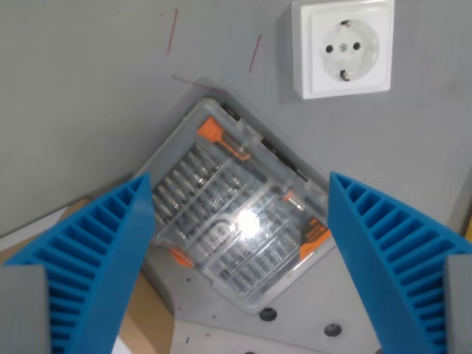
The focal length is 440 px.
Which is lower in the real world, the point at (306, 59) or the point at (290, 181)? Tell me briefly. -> The point at (290, 181) is lower.
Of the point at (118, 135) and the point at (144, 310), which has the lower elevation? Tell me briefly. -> It's the point at (118, 135).
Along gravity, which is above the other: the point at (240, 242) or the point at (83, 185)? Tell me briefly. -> It's the point at (240, 242).
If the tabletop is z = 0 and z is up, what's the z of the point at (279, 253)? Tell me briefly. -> Its height is 2 cm.
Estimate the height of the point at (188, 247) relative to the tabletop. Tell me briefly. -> Its height is 2 cm.
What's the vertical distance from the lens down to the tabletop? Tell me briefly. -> It's 36 cm up.
